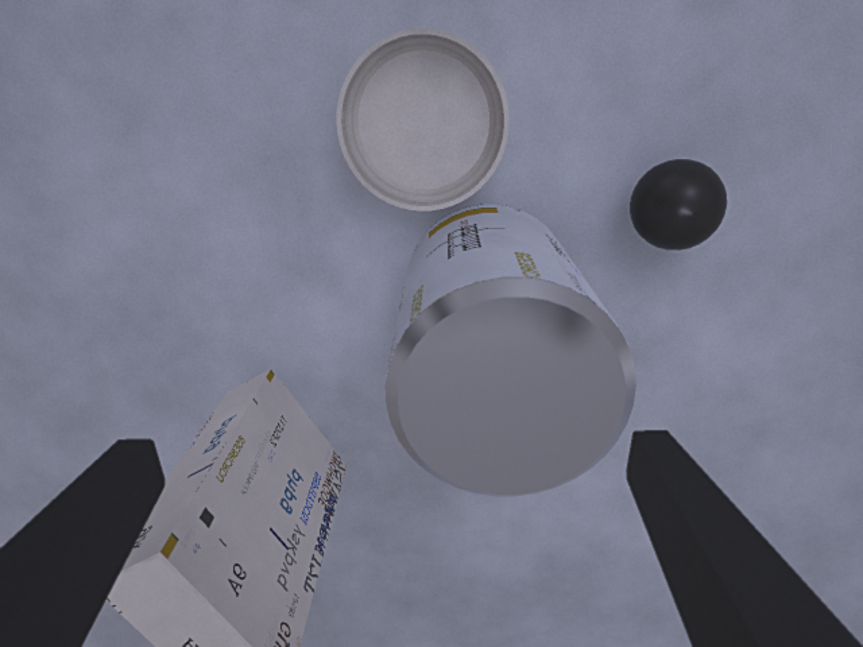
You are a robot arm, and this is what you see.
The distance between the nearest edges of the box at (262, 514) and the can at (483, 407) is 7.7 centimeters.
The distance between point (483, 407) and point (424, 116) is 13.1 centimeters.
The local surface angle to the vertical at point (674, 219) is 68°.
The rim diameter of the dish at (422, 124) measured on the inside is 6.4 centimeters.
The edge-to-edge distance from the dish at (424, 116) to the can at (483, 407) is 0.5 centimeters.
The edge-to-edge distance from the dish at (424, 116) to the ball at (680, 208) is 5.6 centimeters.
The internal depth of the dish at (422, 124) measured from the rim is 1.2 centimeters.
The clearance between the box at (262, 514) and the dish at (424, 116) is 10.5 centimeters.
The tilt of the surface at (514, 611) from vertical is 90°.
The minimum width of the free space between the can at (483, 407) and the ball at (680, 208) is 2.9 centimeters.
